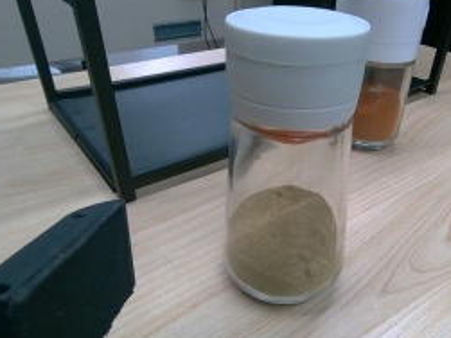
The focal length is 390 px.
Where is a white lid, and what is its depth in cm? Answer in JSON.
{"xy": [297, 47], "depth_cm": 14.1}
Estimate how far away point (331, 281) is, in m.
0.22
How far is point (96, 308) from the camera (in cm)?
7.6
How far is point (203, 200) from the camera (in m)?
0.30
